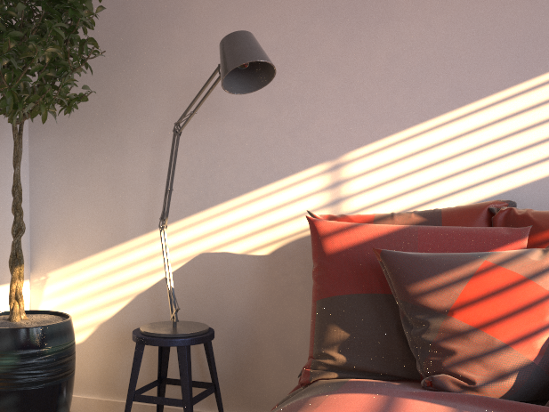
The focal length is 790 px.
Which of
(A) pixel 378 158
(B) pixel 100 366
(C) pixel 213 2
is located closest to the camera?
(A) pixel 378 158

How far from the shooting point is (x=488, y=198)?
3028 mm

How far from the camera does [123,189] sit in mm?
3561

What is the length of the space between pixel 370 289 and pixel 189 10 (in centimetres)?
160

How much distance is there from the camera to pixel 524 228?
2.65 metres

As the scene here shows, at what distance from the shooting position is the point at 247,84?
278cm

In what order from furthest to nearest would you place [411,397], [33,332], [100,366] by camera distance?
[100,366] > [33,332] > [411,397]

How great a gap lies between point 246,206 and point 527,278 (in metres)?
1.34

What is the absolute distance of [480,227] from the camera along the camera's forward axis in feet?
8.73

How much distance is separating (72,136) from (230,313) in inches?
43.7

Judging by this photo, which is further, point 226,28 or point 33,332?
point 226,28

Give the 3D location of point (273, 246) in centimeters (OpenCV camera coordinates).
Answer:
(0, 17, 333)

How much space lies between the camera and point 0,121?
139 inches

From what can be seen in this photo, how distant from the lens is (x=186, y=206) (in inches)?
136

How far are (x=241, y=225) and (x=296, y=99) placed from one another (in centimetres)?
58

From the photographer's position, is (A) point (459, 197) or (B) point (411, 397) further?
(A) point (459, 197)

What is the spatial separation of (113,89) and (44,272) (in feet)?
3.07

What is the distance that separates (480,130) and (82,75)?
1797 mm

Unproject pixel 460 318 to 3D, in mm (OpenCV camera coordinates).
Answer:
(524, 317, 2229)

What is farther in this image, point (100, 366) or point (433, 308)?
point (100, 366)

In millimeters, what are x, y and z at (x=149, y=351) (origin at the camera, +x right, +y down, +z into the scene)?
(-568, 661, 3544)

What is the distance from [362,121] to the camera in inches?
125

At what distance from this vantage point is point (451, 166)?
307 centimetres
